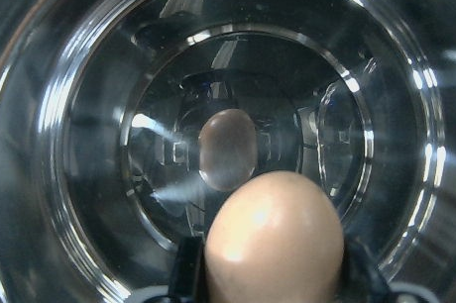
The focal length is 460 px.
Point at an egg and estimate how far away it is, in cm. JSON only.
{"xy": [274, 246], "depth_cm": 12.8}
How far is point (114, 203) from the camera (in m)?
0.229
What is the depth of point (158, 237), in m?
0.234
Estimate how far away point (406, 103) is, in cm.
23.6
